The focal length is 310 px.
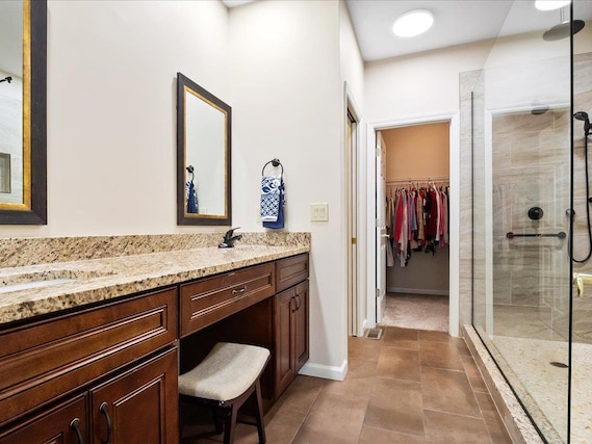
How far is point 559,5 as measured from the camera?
1749 millimetres

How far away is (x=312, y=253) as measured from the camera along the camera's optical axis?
2.19 metres

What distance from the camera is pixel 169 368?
965mm

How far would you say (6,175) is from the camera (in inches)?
43.8

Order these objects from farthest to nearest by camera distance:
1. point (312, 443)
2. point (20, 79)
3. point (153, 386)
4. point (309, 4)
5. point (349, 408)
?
point (309, 4)
point (349, 408)
point (312, 443)
point (20, 79)
point (153, 386)

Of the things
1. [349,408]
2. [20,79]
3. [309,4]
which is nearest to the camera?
[20,79]

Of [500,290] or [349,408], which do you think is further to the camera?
[500,290]

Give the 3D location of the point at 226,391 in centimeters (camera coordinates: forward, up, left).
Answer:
(113, -61, 25)

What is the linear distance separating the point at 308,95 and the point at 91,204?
59.9 inches

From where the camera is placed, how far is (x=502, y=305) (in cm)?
243

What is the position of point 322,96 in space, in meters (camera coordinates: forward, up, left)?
(2.16, 0.87, -0.18)

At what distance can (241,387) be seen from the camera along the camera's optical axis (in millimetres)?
1183

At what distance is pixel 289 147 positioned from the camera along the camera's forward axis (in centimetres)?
225

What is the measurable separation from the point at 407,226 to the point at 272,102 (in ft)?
9.38

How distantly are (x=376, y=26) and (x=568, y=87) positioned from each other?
5.24 feet

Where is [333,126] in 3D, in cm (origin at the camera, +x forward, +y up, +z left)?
(214, 65, -25)

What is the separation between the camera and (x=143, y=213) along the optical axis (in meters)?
1.64

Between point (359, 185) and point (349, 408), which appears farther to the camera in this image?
point (359, 185)

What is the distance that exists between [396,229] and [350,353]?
234 cm

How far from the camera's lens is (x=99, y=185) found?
55.8 inches

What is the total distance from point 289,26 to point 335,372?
245 centimetres

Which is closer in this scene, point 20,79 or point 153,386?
point 153,386

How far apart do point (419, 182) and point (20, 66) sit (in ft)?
14.9
